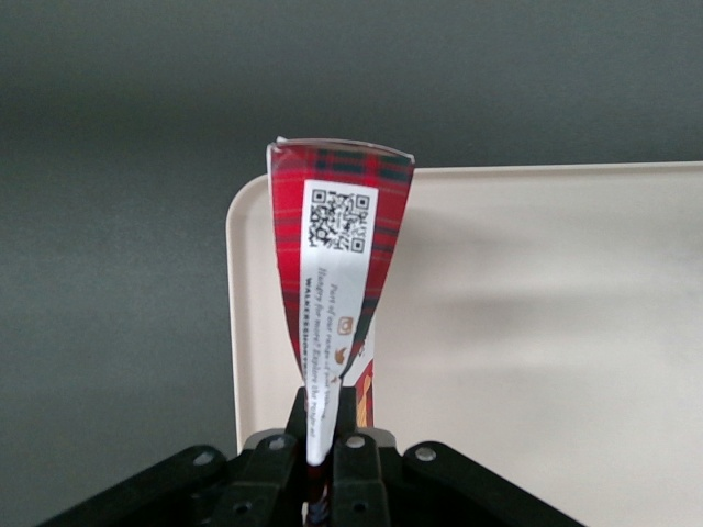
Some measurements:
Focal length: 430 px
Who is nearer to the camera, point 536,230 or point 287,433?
Point 287,433 is the nearer one.
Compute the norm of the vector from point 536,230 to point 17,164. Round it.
I'd say 35 cm.
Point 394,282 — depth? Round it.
Approximately 29 cm.
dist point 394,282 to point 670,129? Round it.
About 22 cm apart.
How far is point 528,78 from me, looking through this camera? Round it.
Depth: 29 cm.
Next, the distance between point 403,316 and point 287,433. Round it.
Approximately 18 cm.
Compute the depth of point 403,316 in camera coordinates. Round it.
Point 403,316 sits about 29 cm away.
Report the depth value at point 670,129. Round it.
Around 30 cm.
